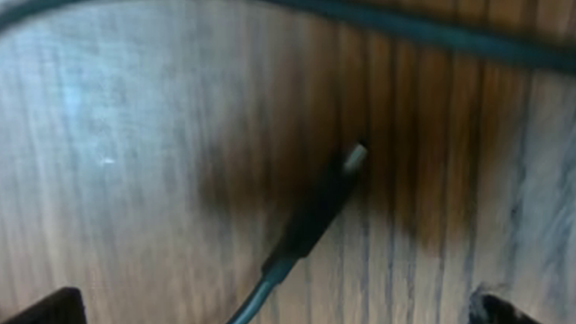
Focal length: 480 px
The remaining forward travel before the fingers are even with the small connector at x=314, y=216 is 2.7 cm.
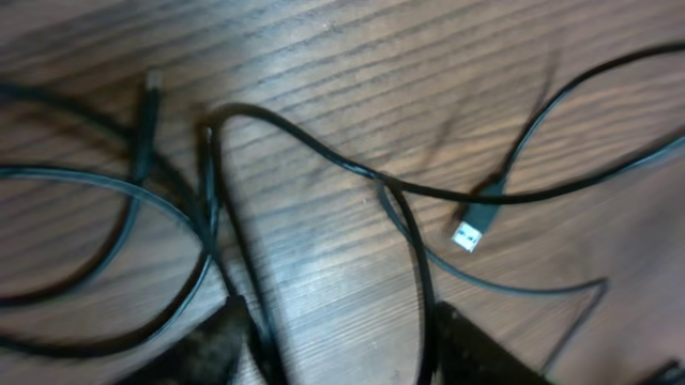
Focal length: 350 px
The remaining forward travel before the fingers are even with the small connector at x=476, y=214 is 10.4 cm.
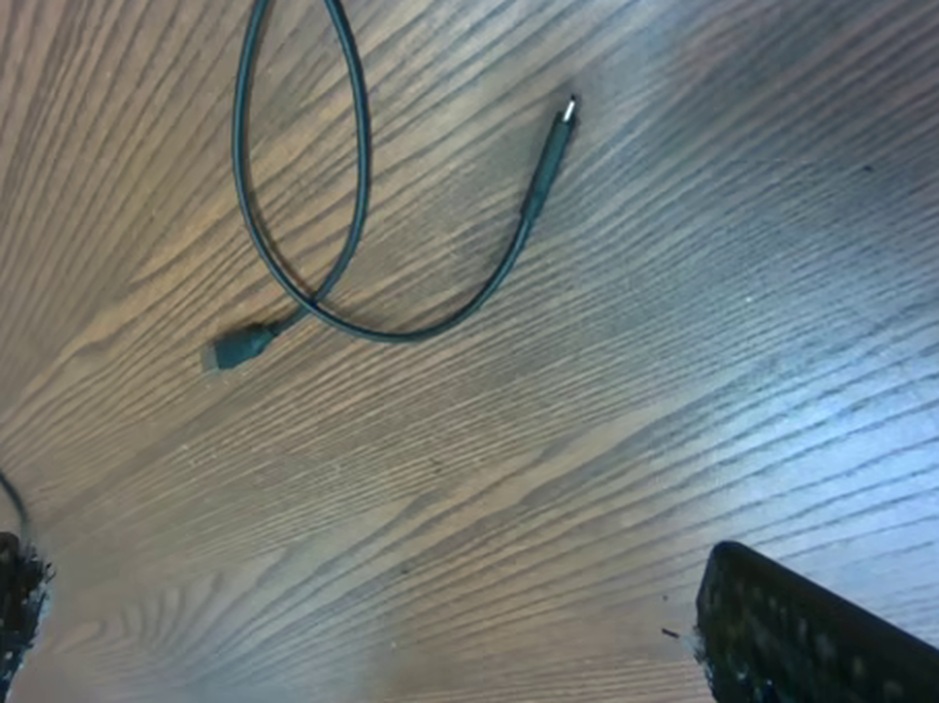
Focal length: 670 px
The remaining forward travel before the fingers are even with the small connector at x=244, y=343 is 21.0 cm.
